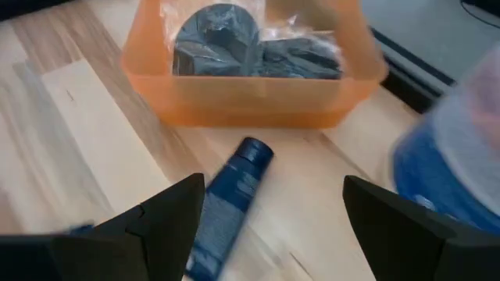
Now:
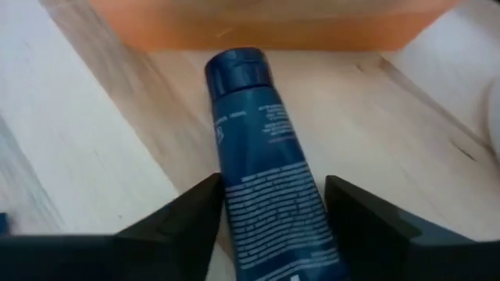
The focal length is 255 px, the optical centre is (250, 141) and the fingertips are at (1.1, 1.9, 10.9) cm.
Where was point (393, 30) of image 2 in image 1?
[322, 120]
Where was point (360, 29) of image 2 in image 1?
[303, 118]
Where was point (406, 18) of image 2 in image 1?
[328, 113]
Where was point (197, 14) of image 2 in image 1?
[208, 110]
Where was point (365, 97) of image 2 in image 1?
[307, 158]
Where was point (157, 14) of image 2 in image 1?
[185, 107]
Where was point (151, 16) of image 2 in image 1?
[181, 108]
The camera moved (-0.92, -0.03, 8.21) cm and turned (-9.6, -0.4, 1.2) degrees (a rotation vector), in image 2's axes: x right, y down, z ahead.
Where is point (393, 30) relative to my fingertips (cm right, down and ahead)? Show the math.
Same point in image 1: (322, 120)
Lens distortion: small
Without the rotation = (322, 120) rotated by (9.6, 0.4, -1.2) degrees = (325, 74)
Disparity in x = 325 - 393 = -68 px
Pixels from centre = 325 - 250 = 75 px
Depth = (focal length * move right - pixels from centre * move ahead) / disparity = (255 * (-0.92) - 75 * 8.21) / (-68) = (-234.6 - 615.75) / (-68) = -850.35 / (-68) = 12.5 cm
Right of the camera = (x - centre x) * depth / focal length = (393 - 250) * 12.5 / 255 = 7.0 cm
Down from the camera = (y - centre y) * depth / focal length = (30 - 141) * 12.5 / 255 = -5.4 cm
Offset = (right, down, depth) - fingertips = (7.0, -5.4, 12.5) - (1.1, 1.9, 10.9) = (5.9, -7.3, 1.6) cm
Would closing now pinch that exact spot? no
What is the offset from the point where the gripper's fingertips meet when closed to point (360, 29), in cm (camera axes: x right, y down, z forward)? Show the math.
Same point in image 1: (303, 118)
Lens distortion: small
Without the rotation = (303, 118) rotated by (9.6, 0.4, -1.2) degrees = (306, 73)
Disparity in x = 306 - 360 = -54 px
Pixels from centre = 306 - 250 = 56 px
Depth = (focal length * move right - pixels from centre * move ahead) / disparity = (255 * (-0.92) - 56 * 8.21) / (-54) = (-234.6 - 459.76) / (-54) = -694.36 / (-54) = 12.9 cm
Right of the camera = (x - centre x) * depth / focal length = (360 - 250) * 12.9 / 255 = 5.6 cm
Down from the camera = (y - centre y) * depth / focal length = (29 - 141) * 12.9 / 255 = -5.7 cm
Offset = (right, down, depth) - fingertips = (5.6, -5.7, 12.9) - (1.1, 1.9, 10.9) = (4.5, -7.6, 2.0) cm
Would closing now pinch that exact spot? no
